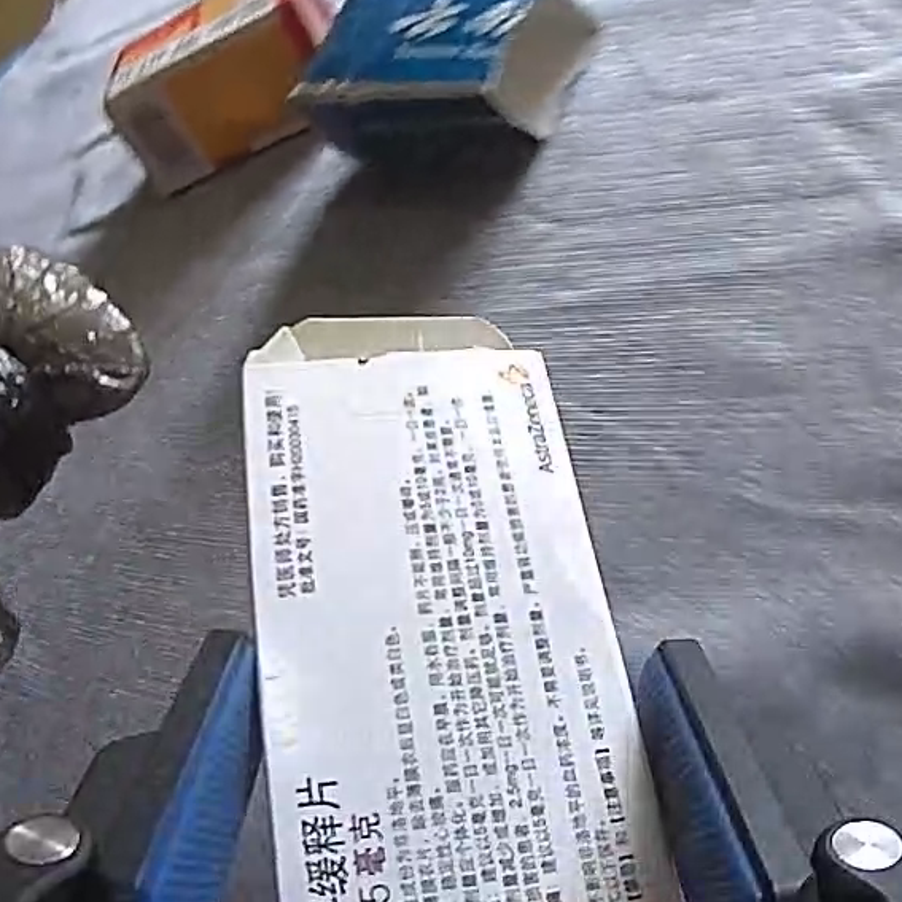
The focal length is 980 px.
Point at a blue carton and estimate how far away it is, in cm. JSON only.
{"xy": [428, 62], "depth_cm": 25.0}
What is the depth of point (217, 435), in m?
0.255
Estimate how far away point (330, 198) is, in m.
0.301
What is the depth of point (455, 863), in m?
0.100
